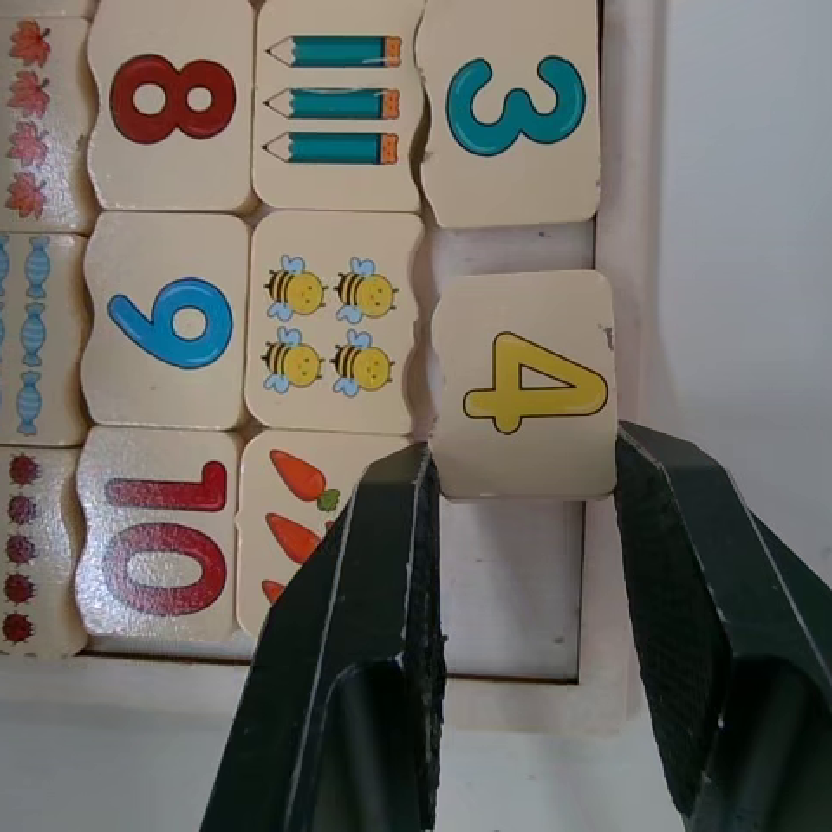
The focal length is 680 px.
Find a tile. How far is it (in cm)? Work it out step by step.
Location: (165, 273)
Edges: (161, 425), (168, 215)
Apparent size = sqrt((168 - 161)**2 + (425 - 215)**2) = 210 px
Real size ~ 3.4 cm
Distance = focal length * real size / apparent size = 680 * 3.4 / 210 = 11.0 cm
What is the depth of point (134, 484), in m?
0.112
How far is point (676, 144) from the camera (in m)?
0.106
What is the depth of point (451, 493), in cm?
9.8
